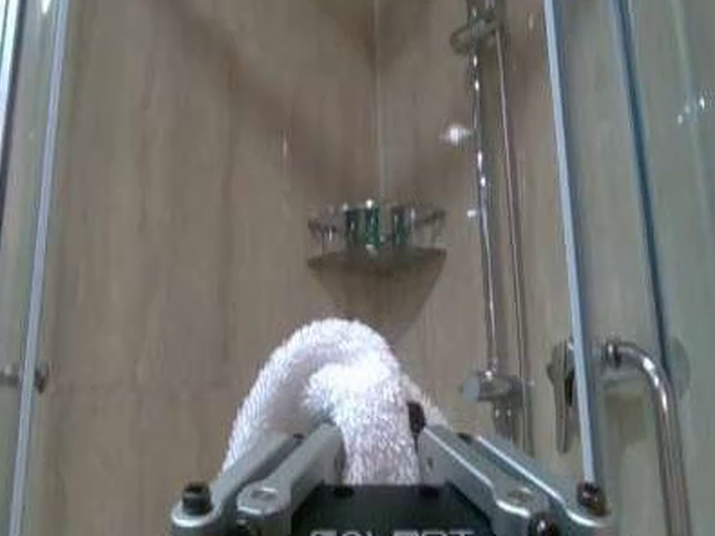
Q: How far into the scene is the spot at pixel (384, 171), counting from the camera in millimetres?
A: Approximately 1462 mm
Q: is the spot at pixel (601, 276) further away than 250 mm from cam
A: Yes
Q: Compute the depth of the spot at pixel (261, 91) in camera coordinates. (in millimetres)
A: Approximately 1315 mm
Q: Taking 1000 mm as the threshold, is the spot at pixel (627, 359) beyond it from the camera?
A: No
Q: Please give distance of the spot at pixel (261, 91) from the spot at pixel (627, 359). (in millimetres)
A: Approximately 991 mm
Q: What's the 3D distance the spot at pixel (520, 58) to the spot at pixel (482, 104) in millimetres?
A: Approximately 98 mm
